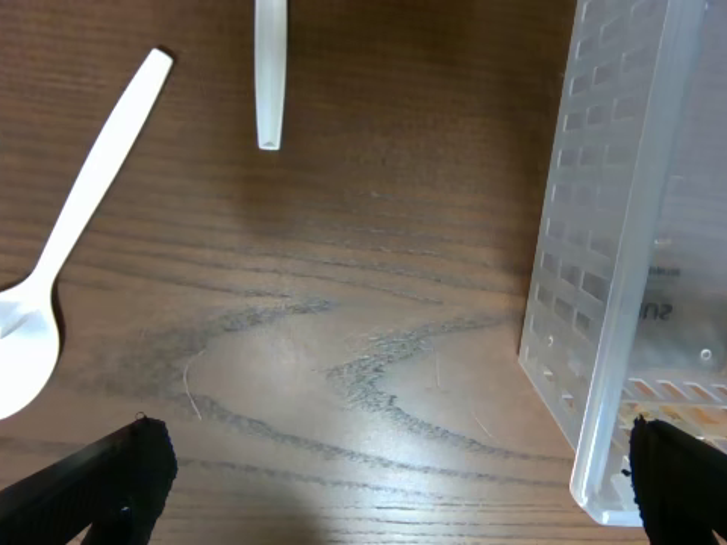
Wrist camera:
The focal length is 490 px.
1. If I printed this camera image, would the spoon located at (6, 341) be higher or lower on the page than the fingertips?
Higher.
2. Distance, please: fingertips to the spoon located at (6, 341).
~7.1 in.
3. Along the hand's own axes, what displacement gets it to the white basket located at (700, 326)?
5.5 in to the right, 1.9 in down, 4.8 in forward.
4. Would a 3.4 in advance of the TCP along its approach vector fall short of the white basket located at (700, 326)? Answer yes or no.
Yes.
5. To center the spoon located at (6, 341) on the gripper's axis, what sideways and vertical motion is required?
6.0 in to the left, 1.4 in down.
